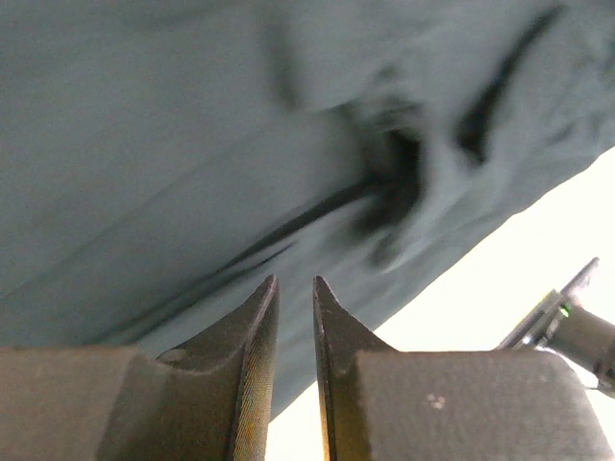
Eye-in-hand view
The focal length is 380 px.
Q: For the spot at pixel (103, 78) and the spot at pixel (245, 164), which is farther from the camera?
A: spot at pixel (245, 164)
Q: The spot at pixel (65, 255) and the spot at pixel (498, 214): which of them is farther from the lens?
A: spot at pixel (498, 214)
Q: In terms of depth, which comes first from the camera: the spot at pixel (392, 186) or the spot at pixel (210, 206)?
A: spot at pixel (210, 206)
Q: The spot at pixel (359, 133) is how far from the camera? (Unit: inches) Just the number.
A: 6.3
